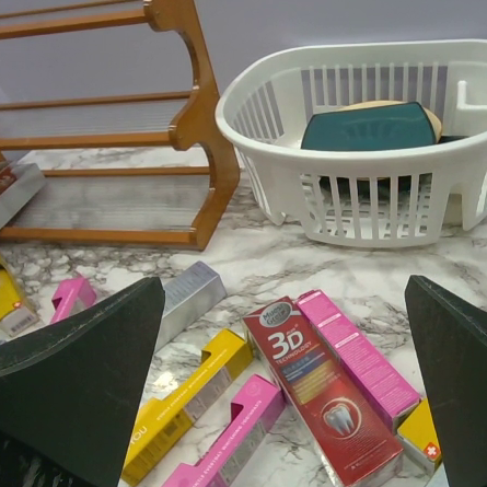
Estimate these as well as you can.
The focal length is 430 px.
Q: When the white slotted basket at [373, 199] is dragged toward the photo's centre, which side of it trails, right or left?
A: right
Q: If the long pink carton at [392, 397] were tagged 'large' and the white slotted basket at [373, 199] tagged 'small', would the tags be wrong?
A: yes
Q: Is a small leftward camera yaw a good way to centre the long pink carton at [392, 397]?
A: no
Q: Where, left or right, would the long pink carton at [392, 397] be in a left-right mirrored copy of the picture?
A: left
